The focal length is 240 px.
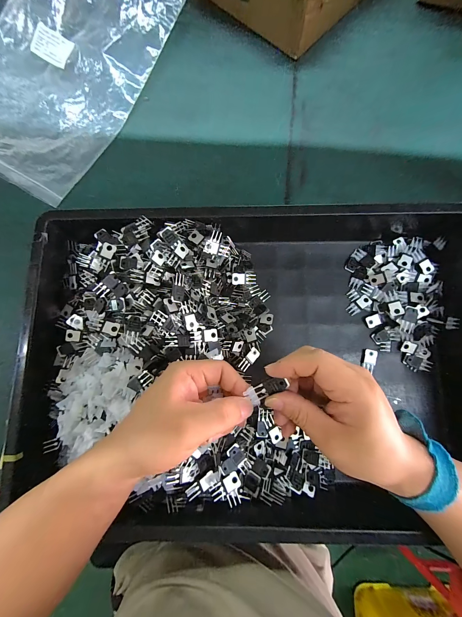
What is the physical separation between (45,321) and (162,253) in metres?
0.171

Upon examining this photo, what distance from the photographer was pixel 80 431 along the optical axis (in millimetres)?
266

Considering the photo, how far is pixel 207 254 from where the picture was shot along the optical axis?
31.3 cm

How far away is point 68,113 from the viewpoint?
41.1 centimetres

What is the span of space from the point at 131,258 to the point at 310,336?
25.7 centimetres

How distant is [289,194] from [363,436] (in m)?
0.341

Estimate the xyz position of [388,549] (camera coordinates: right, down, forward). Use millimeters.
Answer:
(574, 876, 869)

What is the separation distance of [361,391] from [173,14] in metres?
0.629

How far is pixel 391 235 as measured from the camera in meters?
0.345

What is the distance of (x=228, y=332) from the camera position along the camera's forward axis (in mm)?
327

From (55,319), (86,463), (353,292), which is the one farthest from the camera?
(353,292)

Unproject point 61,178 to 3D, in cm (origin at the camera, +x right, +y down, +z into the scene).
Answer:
(-26.7, -20.5, 37.7)

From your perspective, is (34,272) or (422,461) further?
(34,272)

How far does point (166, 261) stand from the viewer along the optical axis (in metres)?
0.293

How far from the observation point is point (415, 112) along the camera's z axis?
39.3cm

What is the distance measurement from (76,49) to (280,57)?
352 mm

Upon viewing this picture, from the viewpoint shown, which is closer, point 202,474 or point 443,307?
point 202,474

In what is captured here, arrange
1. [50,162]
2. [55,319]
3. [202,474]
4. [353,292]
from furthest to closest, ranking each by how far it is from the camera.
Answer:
1. [50,162]
2. [353,292]
3. [55,319]
4. [202,474]

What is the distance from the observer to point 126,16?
1.272ft

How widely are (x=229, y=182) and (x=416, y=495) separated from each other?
43.5 cm

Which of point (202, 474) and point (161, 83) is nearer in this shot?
point (202, 474)

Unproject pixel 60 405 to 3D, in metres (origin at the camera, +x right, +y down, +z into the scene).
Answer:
(-0.196, 0.112, 0.276)

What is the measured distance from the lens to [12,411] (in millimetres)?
270
